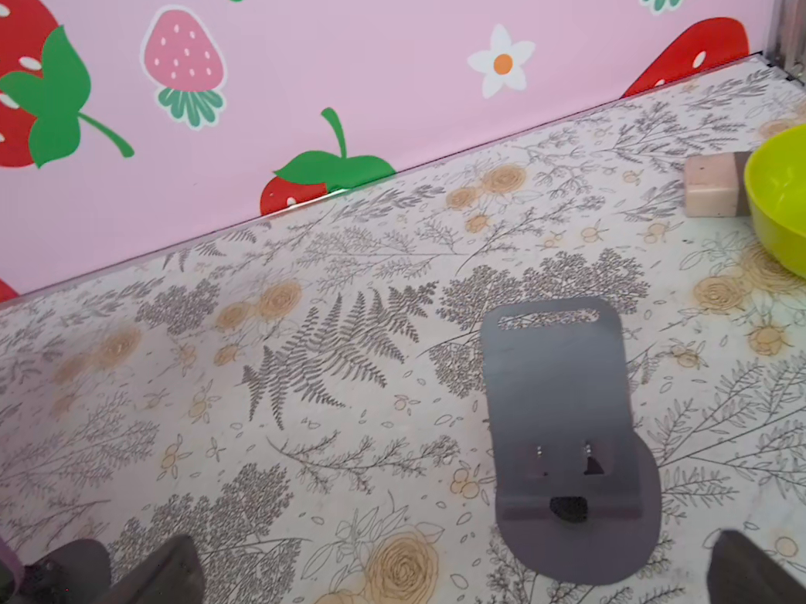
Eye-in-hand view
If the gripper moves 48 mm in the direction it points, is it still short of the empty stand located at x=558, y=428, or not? yes
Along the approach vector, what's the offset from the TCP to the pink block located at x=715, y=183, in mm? approximately 278 mm
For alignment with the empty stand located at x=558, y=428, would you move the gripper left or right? right
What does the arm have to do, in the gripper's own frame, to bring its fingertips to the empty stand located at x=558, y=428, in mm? right 45 mm, down 66 mm, forward 103 mm
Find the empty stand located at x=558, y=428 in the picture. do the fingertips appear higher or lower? lower
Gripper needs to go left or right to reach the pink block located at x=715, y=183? right
